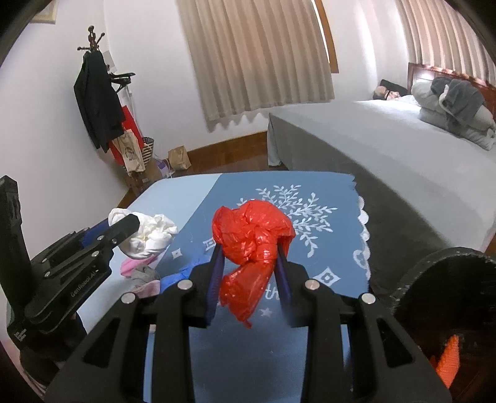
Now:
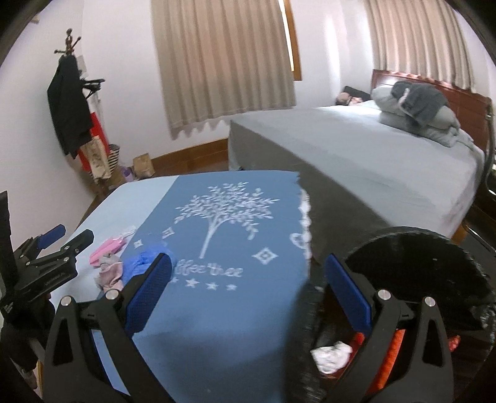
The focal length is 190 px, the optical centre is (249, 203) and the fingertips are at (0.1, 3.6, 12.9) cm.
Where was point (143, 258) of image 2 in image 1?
[183, 275]
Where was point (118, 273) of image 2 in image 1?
[155, 292]
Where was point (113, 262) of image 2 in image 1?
[148, 278]
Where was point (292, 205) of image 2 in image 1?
[351, 216]
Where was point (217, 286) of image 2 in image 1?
[272, 313]
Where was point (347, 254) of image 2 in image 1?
[413, 280]
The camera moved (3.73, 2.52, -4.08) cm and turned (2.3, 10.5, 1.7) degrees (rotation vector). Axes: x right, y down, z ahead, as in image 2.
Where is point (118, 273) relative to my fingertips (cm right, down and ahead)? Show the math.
In image 1: (155, 292)
Lens distortion: significant, but it mostly cancels in the depth
With the camera's turn undone = (155, 292) rotated by (-2.3, -10.5, -1.7) degrees = (107, 317)
Disparity in y = 317 - 273 = 44 px
Pixels from centre = 317 - 203 = 114 px
Depth = (focal length × move down - pixels from centre × move ahead) / disparity = (190 × 2.52 - 114 × (-4.08)) / 44 = (478.8 - (-465.12)) / 44 = 943.92 / 44 = 21.5 cm
Right of the camera ≈ -19.0 cm
Down from the camera ≈ 10.2 cm
From the fingertips = (right, down, depth) - fingertips = (-19.0, 10.2, 21.5) - (0.1, 3.6, 12.9) = (-19.1, 6.6, 8.6) cm
Would closing now pinch that exact spot? no
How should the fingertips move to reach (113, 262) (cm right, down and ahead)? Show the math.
In image 1: (148, 278)
Lens distortion: significant, but it mostly cancels in the depth
With the camera's turn undone = (148, 278) rotated by (-2.3, -10.5, -1.7) degrees = (98, 301)
Disparity in y = 301 - 262 = 39 px
Pixels from centre = 301 - 203 = 98 px
Depth = (focal length × move down - pixels from centre × move ahead) / disparity = (190 × 2.52 - 98 × (-4.08)) / 39 = (478.8 - (-399.84)) / 39 = 878.64 / 39 = 22.5 cm
Right of the camera ≈ -20.8 cm
Down from the camera ≈ 9.0 cm
From the fingertips = (right, down, depth) - fingertips = (-20.8, 9.0, 22.5) - (0.1, 3.6, 12.9) = (-20.9, 5.4, 9.6) cm
Would closing now pinch that exact spot? no
